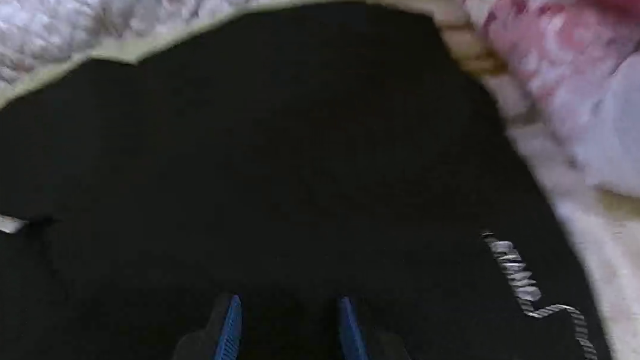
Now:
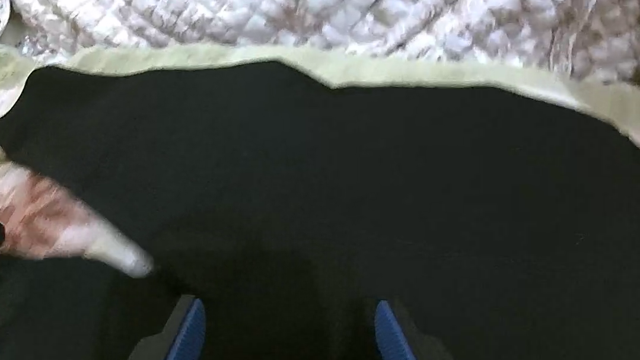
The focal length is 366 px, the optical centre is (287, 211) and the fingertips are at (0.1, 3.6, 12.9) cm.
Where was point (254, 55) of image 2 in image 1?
[78, 61]
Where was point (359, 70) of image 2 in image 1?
[156, 41]
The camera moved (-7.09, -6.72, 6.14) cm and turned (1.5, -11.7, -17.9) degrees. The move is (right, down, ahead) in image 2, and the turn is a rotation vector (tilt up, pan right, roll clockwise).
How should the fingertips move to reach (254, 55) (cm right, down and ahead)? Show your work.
Match in image 1: (78, 61)
Lens distortion: too large to triangulate
Depth by eye ≈ 32.0 cm
Right of the camera ≈ -3.1 cm
Down from the camera ≈ -14.7 cm
From the fingertips = (right, down, depth) − fingertips = (-3.1, -14.7, 32.0) − (0.1, 3.6, 12.9) = (-3.2, -18.3, 19.1) cm
Between the fingers? no
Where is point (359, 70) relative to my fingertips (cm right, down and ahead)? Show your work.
Match in image 1: (156, 41)
Lens distortion: too large to triangulate
Depth by eye ≈ 29.4 cm
Right of the camera ≈ 6.2 cm
Down from the camera ≈ -12.2 cm
From the fingertips = (right, down, depth) − fingertips = (6.2, -12.2, 29.4) − (0.1, 3.6, 12.9) = (6.1, -15.8, 16.5) cm
Between the fingers? no
